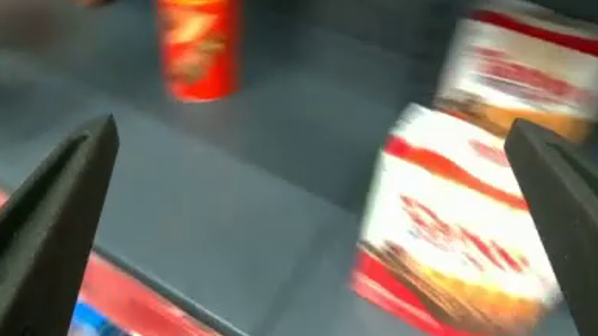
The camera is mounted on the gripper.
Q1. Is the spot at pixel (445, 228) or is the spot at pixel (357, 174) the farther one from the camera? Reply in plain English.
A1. The spot at pixel (357, 174) lies farther out.

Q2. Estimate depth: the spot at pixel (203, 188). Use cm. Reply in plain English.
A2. 41.0cm or so.

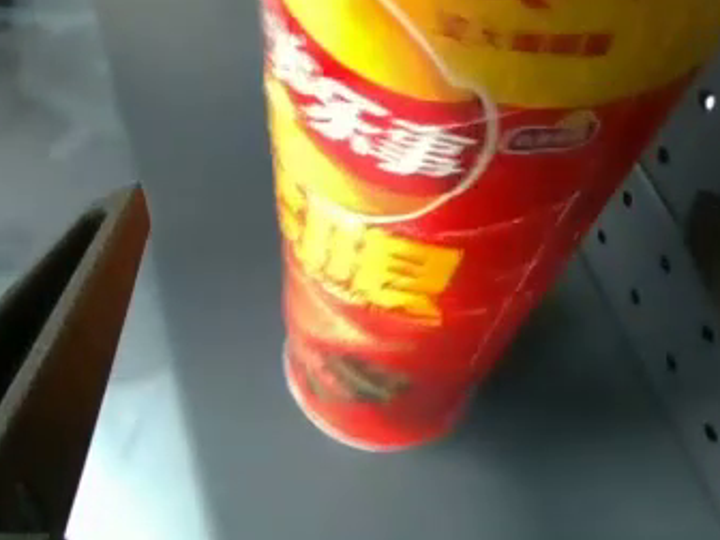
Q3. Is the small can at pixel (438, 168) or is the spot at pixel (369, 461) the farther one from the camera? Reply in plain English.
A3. The spot at pixel (369, 461) lies farther out.

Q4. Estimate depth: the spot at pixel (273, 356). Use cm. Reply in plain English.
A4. 25.8cm or so.

